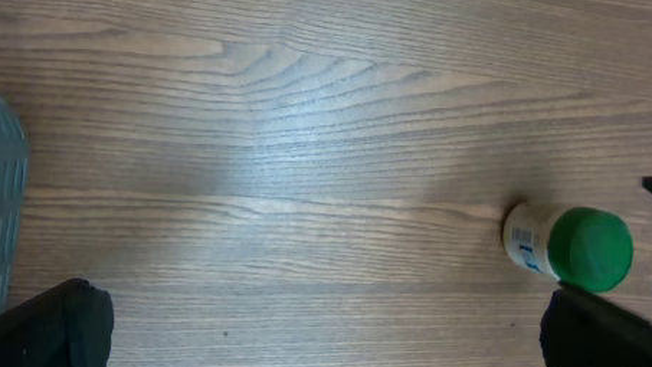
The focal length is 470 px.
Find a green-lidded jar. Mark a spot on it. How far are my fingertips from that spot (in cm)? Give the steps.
Where the fingertips would meet: at (315, 307), depth ≈ 9.5 cm
Green-lidded jar: at (567, 242), depth ≈ 34.6 cm
Forward = object depth - fingertip depth = 34.6 - 9.5 = 25.1 cm
Right of the fingertips ≈ 18.5 cm
Down from the fingertips ≈ 4.1 cm
Straight-line distance = √(forward² + right² + down²) = √(25.1² + 18.5² + 4.1²) = 31.4 cm
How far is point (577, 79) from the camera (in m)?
0.472
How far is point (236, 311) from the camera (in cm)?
37.7
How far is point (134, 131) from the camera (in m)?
0.356
